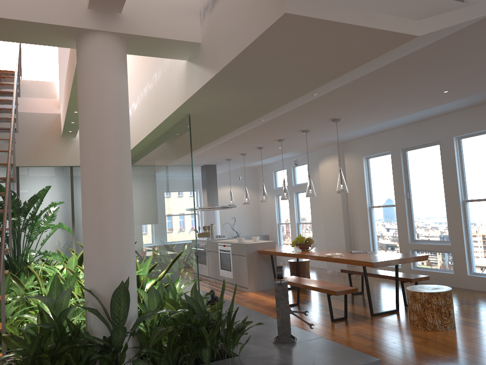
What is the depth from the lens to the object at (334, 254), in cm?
578.1
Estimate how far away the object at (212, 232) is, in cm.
915.4
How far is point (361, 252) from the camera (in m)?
5.911
